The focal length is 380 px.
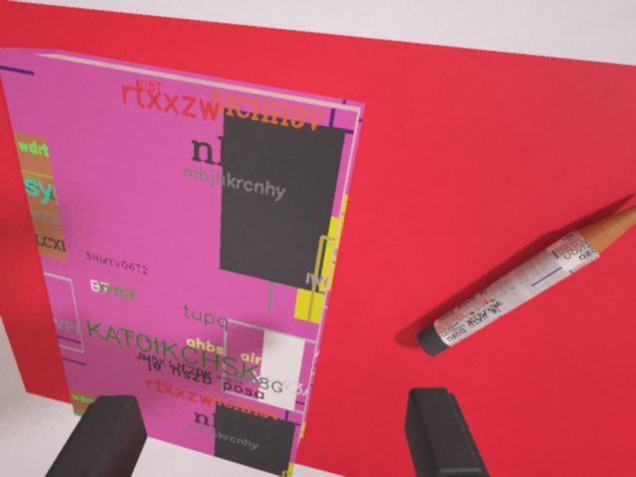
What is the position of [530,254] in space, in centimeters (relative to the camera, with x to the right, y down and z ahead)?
(9.6, 0.7, 17.4)

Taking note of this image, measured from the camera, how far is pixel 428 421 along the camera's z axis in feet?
0.299

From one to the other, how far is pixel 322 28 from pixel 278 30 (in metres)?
0.018

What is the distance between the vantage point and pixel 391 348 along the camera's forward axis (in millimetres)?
212

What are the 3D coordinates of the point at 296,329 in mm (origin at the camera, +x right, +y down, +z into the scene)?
(-10, 43, 181)

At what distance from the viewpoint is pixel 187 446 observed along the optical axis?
0.238 m

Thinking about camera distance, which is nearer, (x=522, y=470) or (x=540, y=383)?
(x=540, y=383)

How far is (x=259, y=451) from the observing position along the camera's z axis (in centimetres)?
22.6

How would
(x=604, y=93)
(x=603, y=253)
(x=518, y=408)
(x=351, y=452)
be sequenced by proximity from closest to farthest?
(x=604, y=93)
(x=603, y=253)
(x=518, y=408)
(x=351, y=452)

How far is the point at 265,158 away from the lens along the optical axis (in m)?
0.149

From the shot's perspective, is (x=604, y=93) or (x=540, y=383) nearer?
(x=604, y=93)

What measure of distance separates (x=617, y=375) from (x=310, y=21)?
0.719 feet

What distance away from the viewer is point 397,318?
0.203 metres

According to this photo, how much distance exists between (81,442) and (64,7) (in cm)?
17.9

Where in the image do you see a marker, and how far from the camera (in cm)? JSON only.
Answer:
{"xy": [525, 281], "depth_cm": 16.6}

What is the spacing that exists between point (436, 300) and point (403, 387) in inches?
2.44

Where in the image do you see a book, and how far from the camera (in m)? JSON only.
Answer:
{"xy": [185, 240], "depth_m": 0.173}

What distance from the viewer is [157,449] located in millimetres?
299

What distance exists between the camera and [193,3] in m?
0.158
